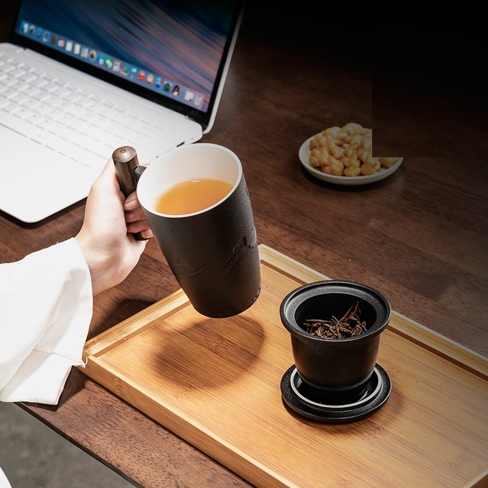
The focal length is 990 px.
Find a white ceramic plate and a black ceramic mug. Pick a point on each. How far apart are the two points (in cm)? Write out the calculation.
White ceramic plate: at (342, 179), depth ≈ 106.0 cm
Black ceramic mug: at (203, 232), depth ≈ 77.6 cm
Difference across the image ≈ 15.0 cm
Depth difference = 106.0 - 77.6 = 28.4 cm
Total distance = √(difference across the image² + depth difference²) = √(15.0² + 28.4²) = 32.1 cm
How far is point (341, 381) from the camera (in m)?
0.77
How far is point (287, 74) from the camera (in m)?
1.32
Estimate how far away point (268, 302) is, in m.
0.90
